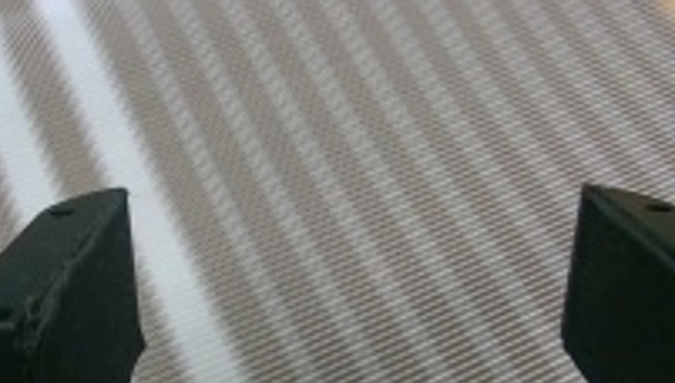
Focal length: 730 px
Which is at a greater distance from the camera, the point at <354, 277> or the point at <75, 216>?
The point at <354, 277>
Which is at a greater distance from the camera, the point at <246, 186> or the point at <300, 11>?
The point at <300, 11>
Which is at a greater distance from the camera, the point at <21, 209> or the point at <283, 35>?
The point at <283, 35>
Please report the distance between the lens and the point at <290, 132>.
0.198m
Distance between the point at <300, 11> and the point at <246, 186> please
0.062m
Tell me how far it is between the point at <283, 35> and the point at <290, 132>.
0.035m
